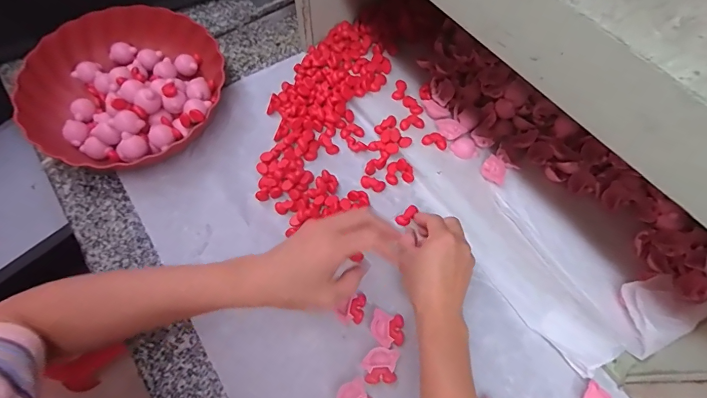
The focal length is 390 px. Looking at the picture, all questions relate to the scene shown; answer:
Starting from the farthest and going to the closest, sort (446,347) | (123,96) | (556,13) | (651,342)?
(123,96) → (651,342) → (446,347) → (556,13)

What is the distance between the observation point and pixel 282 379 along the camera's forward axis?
1.320ft

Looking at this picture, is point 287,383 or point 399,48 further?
point 399,48

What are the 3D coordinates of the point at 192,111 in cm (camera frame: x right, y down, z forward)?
(-19.3, -10.5, 46.9)

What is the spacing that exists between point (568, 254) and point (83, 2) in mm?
705

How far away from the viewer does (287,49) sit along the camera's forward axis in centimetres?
59.0

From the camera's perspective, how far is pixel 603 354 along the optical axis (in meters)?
0.392

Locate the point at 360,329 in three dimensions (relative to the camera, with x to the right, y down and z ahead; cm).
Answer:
(0.8, 14.0, 42.0)

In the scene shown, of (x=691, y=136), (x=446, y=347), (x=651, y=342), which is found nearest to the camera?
(x=691, y=136)

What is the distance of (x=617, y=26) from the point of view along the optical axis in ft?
0.709

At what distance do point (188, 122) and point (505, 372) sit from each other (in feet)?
1.495

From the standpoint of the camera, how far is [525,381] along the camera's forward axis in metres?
0.399

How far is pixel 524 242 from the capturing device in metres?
0.447

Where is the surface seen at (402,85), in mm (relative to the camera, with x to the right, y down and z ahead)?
(68, -157, 538)

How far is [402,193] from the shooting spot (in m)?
0.492

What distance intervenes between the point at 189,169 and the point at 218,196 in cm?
5.8

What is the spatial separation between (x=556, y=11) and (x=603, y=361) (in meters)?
0.340

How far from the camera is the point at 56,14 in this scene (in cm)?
53.8

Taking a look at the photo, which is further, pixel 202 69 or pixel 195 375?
pixel 202 69

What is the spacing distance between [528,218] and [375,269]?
190 mm

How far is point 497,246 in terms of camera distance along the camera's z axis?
1.469 ft

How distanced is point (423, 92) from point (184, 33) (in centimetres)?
34.9

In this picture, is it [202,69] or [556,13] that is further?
[202,69]
